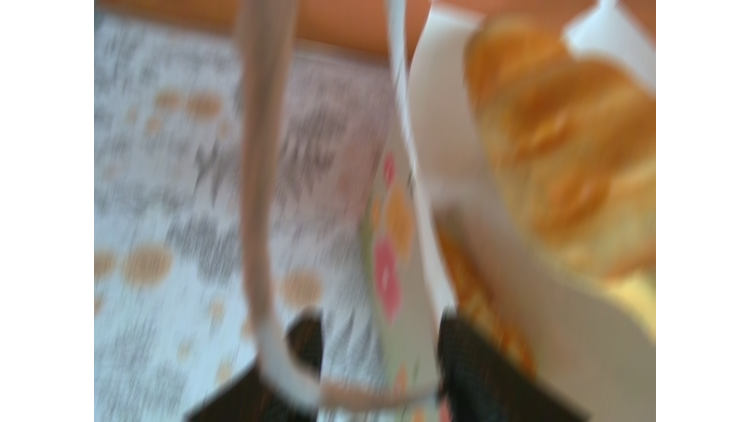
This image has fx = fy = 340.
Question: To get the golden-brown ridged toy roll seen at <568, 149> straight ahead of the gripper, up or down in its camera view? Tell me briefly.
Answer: Up, in its own frame.

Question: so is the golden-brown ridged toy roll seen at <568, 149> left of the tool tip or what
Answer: Nope

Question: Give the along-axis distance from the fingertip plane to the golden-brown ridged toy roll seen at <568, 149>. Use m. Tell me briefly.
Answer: It's 0.040 meters.

